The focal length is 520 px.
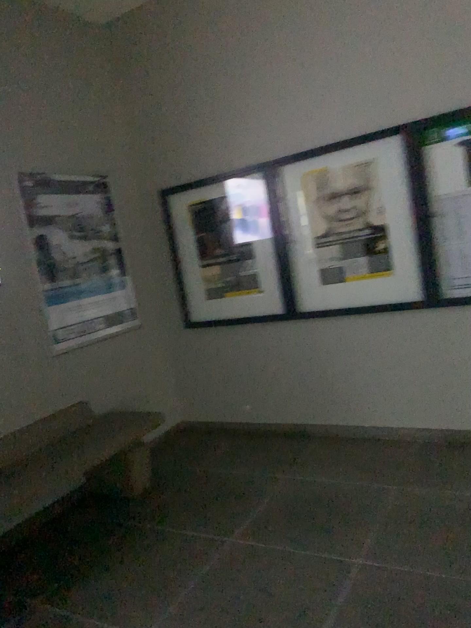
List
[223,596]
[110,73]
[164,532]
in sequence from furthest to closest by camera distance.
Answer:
1. [110,73]
2. [164,532]
3. [223,596]

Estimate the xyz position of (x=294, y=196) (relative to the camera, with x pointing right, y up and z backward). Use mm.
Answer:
(412, 761, -3592)

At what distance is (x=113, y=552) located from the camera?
8.95ft

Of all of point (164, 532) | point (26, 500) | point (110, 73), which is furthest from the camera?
point (110, 73)

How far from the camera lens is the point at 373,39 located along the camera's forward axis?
10.4 ft

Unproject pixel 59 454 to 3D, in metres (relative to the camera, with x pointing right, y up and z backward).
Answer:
(-1.00, -0.83, -2.97)

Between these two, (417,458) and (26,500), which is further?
(417,458)

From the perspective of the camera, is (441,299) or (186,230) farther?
(186,230)

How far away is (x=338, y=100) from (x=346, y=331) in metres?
1.51

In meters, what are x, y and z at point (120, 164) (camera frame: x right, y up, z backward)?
(-0.90, 1.12, -4.11)

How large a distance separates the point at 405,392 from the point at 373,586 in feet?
5.11

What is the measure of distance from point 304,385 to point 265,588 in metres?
1.77

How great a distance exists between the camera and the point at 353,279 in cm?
350

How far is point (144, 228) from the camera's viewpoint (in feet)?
13.9

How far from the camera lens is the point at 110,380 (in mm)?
3873

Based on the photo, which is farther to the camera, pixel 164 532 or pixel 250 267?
pixel 250 267

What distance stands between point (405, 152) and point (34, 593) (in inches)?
123

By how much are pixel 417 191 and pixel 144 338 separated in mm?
2279

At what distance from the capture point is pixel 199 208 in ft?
13.2

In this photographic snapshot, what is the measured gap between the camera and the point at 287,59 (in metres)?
3.45

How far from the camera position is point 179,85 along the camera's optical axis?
3.91 m

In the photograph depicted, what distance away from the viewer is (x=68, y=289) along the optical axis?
3598mm

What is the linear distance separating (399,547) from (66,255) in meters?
2.70
